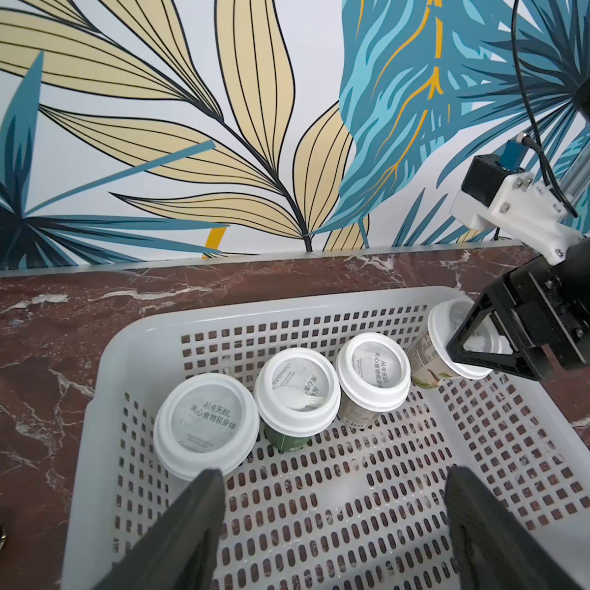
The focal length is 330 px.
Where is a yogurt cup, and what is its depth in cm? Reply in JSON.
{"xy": [371, 363], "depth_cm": 31.4}
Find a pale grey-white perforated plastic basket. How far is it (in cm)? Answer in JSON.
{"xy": [336, 511], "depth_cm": 29.0}
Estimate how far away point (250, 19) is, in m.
0.33
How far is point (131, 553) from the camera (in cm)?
6.4
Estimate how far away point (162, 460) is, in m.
0.22
